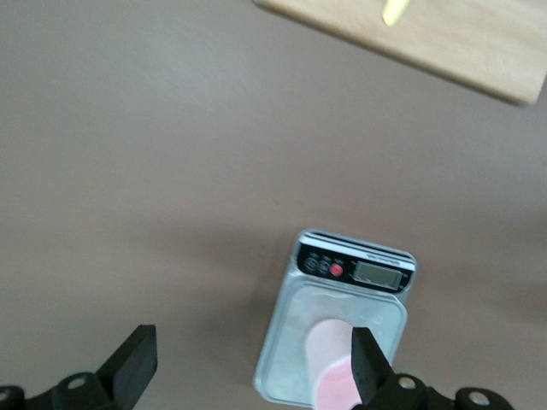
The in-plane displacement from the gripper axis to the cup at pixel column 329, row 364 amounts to 5.6 cm right and 8.1 cm down.
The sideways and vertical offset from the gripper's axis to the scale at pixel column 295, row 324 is 3.1 cm right and 7.9 cm down.
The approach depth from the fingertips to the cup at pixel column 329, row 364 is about 11.1 cm.
